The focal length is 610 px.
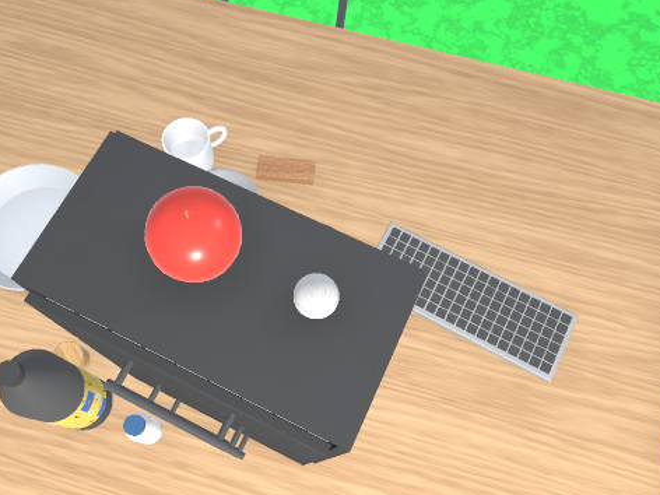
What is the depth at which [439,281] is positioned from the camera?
107.6cm

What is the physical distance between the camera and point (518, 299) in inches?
42.49

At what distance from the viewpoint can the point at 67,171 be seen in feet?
3.483

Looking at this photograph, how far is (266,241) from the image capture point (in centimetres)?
56.3

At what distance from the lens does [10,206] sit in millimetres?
1072

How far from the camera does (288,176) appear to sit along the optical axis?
1.120 metres

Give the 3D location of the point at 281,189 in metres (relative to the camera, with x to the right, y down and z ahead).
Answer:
(-0.092, -0.108, 1.133)

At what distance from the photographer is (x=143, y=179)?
0.575 meters

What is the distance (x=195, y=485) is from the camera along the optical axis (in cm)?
93.6

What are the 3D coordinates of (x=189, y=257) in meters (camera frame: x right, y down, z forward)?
(-0.114, 0.008, 0.483)

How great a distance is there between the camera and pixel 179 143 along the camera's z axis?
114.2 cm

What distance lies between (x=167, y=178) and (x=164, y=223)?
108mm

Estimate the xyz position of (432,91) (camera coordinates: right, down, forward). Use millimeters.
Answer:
(201, -309, 1236)
